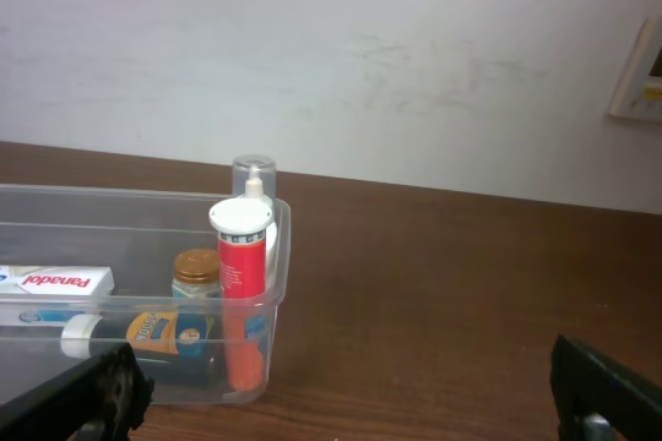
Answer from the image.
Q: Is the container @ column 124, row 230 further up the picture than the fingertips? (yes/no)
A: Yes.
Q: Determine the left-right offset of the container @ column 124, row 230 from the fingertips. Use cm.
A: 17.2 centimetres left.
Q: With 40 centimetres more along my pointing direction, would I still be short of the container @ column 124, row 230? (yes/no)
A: No
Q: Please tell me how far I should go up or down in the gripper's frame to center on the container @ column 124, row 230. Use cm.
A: 7.5 centimetres down.
